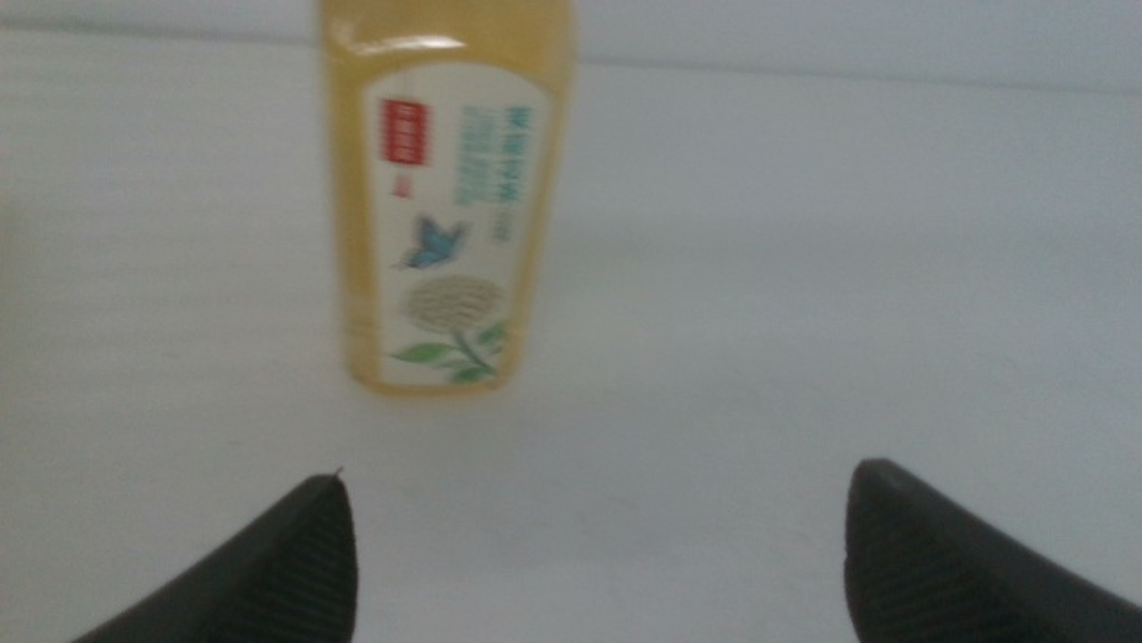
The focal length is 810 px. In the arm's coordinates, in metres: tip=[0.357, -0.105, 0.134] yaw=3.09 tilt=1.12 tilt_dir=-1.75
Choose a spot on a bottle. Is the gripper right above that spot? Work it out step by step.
Bottle: pixel (446, 197)
Spot straight below the gripper: below the picture
Offset right in the picture: about -0.028 m
Offset up in the picture: about 0.102 m
Picture right, in the arm's axes = (cos(yaw), sin(yaw)) = (cos(3.09), sin(3.09)) = (-0.999, 0.052)
Picture up, in the arm's axes = (-sin(yaw), cos(yaw)) = (-0.052, -0.999)
Move = offset right * picture right + offset up * picture up = -0.028 * (-0.999, 0.052) + 0.102 * (-0.052, -0.999) = (0.023, -0.103) m
Goal = tip + move = (0.357, -0.105) + (0.023, -0.103) = (0.380, -0.208) m
Length of the move = sqrt(0.023^2 + (-0.103)^2) = 0.106 m
Lined up (within 0.02 m)? 0.106 >= 0.02, so no
